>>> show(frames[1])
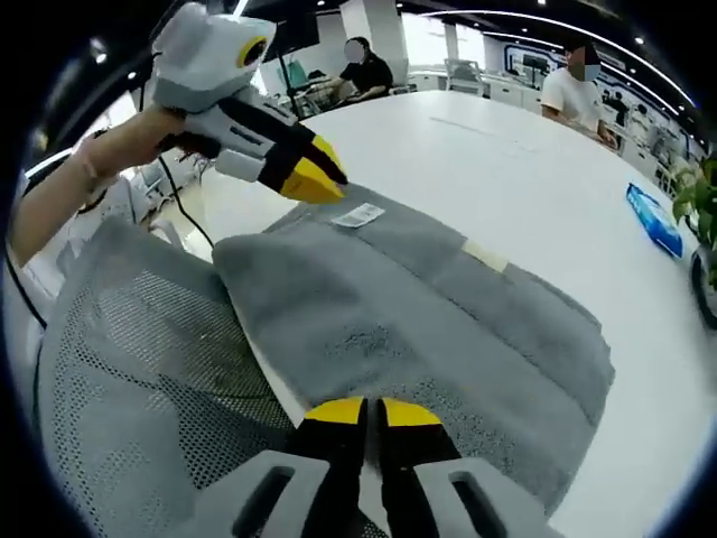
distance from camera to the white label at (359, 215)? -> 231 millimeters
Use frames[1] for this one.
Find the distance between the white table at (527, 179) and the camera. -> 271 millimeters
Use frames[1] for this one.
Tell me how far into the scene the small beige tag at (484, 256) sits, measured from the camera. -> 179 millimeters
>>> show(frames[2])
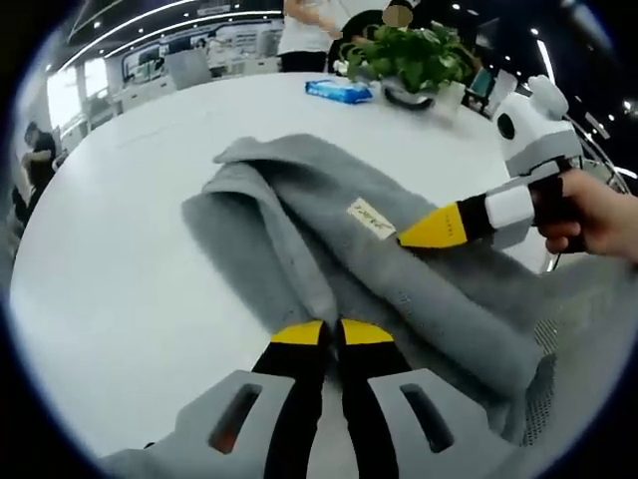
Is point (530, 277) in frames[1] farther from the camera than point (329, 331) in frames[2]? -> Yes
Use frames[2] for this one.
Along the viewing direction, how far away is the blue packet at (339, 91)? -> 450 millimeters
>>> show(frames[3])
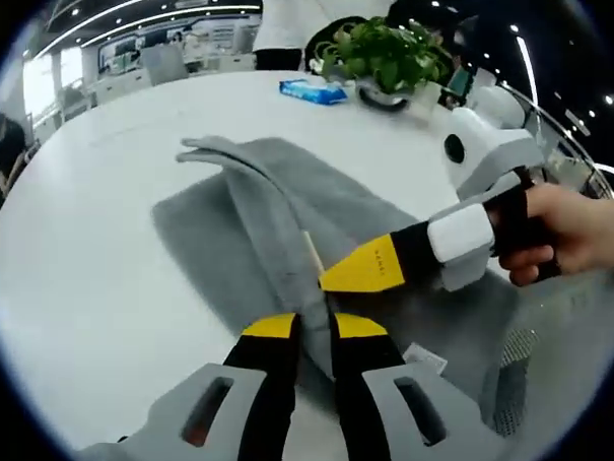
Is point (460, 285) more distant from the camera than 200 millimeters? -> No
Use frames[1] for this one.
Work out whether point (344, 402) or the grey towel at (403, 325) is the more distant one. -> The grey towel at (403, 325)
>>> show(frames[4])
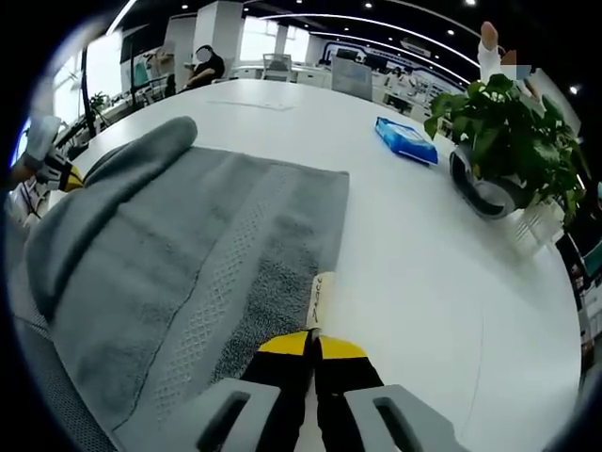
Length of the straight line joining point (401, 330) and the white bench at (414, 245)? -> 94 millimeters
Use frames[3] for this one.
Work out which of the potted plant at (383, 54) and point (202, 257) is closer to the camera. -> Point (202, 257)
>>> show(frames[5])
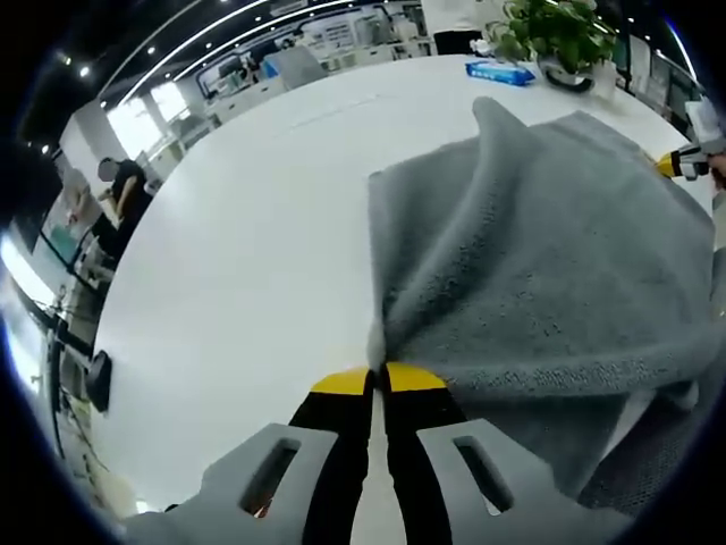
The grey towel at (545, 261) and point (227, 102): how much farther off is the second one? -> 1582 millimeters
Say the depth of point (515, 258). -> 131 millimeters
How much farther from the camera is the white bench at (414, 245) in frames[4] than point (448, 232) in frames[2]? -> 67 millimeters
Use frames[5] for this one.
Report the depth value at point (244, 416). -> 115 millimeters
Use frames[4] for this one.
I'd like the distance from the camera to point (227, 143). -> 263 millimeters
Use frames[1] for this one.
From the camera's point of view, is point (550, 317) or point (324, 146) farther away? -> Point (324, 146)
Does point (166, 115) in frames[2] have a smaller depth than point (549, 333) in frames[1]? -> No
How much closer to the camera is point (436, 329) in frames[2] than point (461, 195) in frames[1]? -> 152 millimeters
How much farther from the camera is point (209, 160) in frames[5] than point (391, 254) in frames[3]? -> 362 millimeters
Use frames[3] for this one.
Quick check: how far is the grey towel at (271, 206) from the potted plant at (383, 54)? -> 538 millimeters
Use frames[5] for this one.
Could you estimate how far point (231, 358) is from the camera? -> 142 millimeters
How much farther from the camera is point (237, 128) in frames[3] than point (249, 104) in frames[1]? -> 190 millimeters
